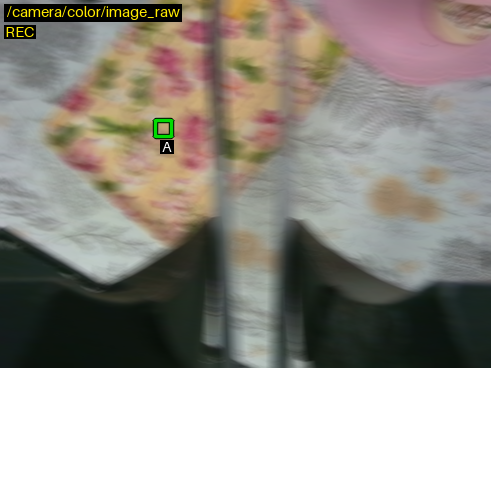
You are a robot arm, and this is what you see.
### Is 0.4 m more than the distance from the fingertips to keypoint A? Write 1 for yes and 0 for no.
1

